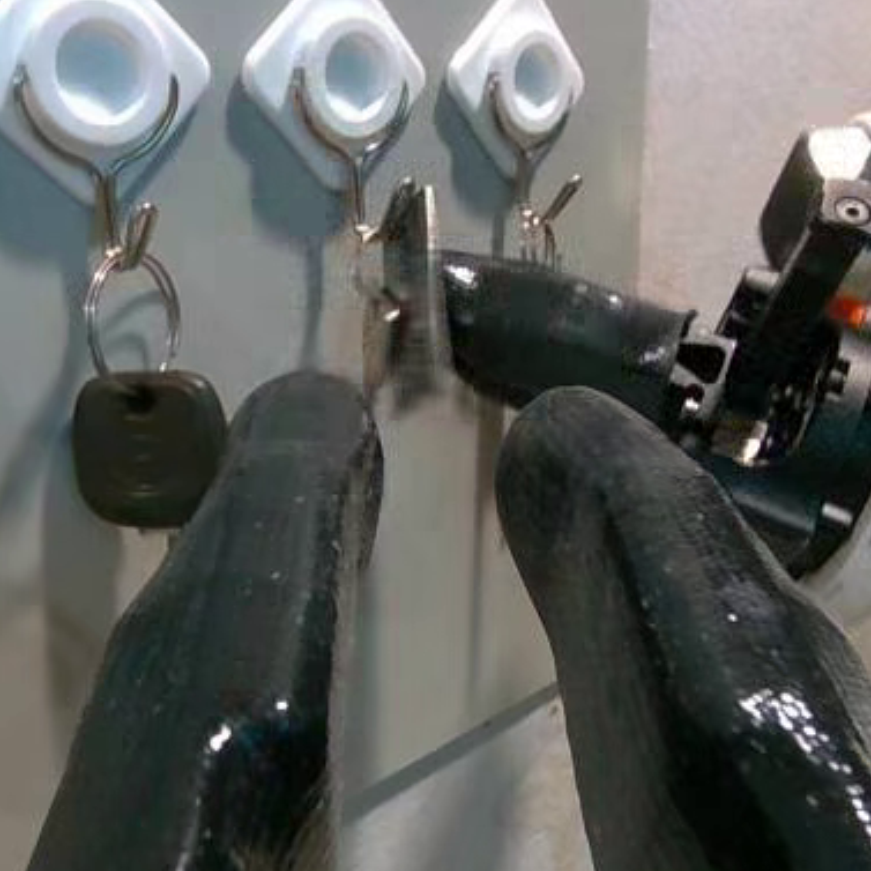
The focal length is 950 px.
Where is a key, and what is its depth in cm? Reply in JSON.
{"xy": [149, 428], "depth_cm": 18.7}
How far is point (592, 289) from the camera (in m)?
0.206
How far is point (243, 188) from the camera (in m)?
0.210
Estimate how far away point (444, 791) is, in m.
0.300
